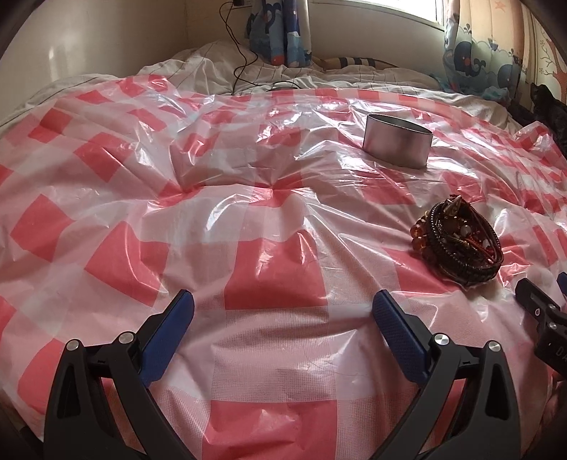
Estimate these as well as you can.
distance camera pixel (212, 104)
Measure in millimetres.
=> Roughly 443 mm
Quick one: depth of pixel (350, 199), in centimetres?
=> Roughly 18.9 cm
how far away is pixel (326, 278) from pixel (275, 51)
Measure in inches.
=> Roughly 35.9 in
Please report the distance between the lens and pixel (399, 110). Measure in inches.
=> Roughly 15.8 in
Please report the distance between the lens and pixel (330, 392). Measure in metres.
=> Roughly 0.077 m
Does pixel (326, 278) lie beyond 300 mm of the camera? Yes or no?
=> No
